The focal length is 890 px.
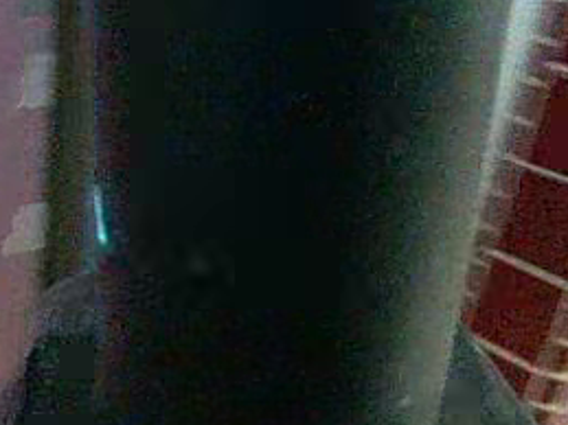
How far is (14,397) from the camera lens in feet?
0.223

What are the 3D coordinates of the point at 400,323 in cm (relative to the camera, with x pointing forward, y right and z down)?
(5.6, 0.7, 0.7)

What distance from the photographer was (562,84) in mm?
418

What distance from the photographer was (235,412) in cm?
5.5

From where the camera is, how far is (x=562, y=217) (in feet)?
1.411

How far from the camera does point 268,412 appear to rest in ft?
0.180

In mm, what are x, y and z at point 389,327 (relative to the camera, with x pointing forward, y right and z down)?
(56, 6, 7)

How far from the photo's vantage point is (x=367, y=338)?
0.055 metres

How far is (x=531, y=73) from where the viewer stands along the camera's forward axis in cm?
42.5

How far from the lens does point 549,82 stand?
42.1cm

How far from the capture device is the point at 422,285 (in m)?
0.056
